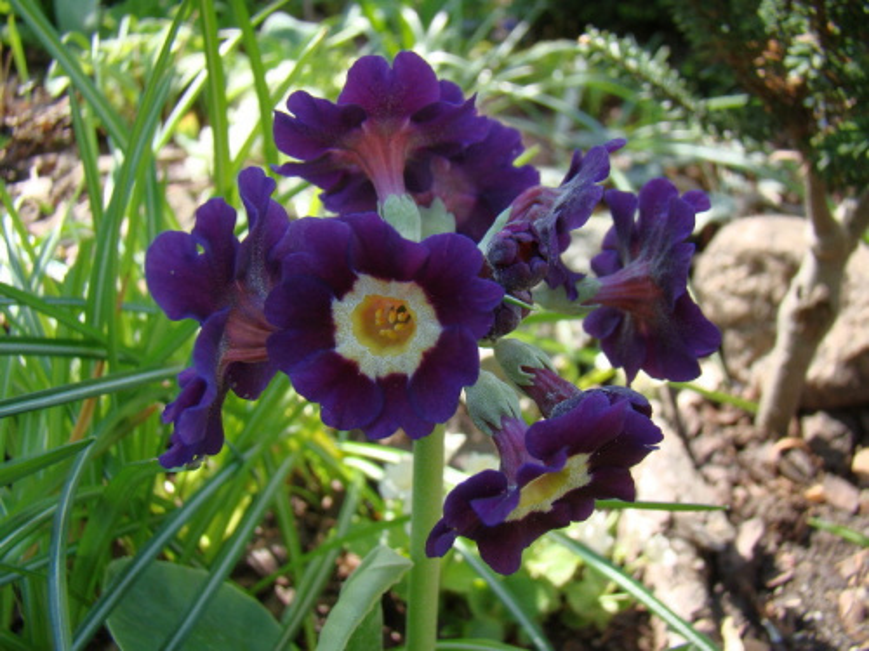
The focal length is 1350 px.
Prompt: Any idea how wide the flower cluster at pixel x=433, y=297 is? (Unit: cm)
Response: 6.2

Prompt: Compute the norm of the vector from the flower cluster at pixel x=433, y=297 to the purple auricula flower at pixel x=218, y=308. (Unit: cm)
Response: 2.4

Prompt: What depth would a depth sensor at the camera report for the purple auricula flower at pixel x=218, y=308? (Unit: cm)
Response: 15.0

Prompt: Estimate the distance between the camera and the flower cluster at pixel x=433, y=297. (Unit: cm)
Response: 14.6

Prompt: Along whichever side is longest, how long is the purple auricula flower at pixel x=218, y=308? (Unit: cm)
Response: 3.2

